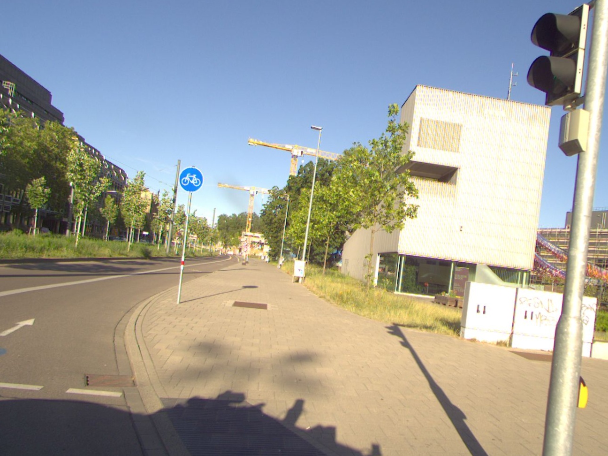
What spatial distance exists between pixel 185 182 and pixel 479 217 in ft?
78.4

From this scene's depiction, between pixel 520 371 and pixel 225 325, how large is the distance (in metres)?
5.51

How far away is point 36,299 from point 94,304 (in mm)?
1069

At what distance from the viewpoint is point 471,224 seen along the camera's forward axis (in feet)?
99.7

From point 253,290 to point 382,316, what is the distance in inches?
266

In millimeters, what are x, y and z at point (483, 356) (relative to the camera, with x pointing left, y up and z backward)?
(-3620, -2476, -8892)

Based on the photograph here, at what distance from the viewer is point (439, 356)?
8306mm

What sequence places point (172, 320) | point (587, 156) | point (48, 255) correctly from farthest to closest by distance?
1. point (48, 255)
2. point (172, 320)
3. point (587, 156)

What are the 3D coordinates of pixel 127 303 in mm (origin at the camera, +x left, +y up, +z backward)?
(4183, -1756, -11364)

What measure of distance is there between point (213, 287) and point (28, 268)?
6159 mm

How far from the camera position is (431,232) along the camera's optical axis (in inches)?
1193

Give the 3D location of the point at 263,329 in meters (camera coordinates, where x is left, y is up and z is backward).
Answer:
(0.76, -1.89, -8.92)

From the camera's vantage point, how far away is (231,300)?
13.4 meters

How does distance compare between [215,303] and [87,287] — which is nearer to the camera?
[215,303]

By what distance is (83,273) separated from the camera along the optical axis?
18.0 metres

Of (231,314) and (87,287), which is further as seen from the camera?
(87,287)

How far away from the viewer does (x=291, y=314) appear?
11.6 m

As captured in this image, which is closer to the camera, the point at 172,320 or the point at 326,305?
the point at 172,320

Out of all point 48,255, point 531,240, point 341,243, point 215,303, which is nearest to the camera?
point 215,303

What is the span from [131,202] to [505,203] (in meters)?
27.1

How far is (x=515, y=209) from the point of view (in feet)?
99.9

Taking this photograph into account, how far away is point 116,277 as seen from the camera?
59.4ft

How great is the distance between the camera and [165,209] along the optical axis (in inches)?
1821
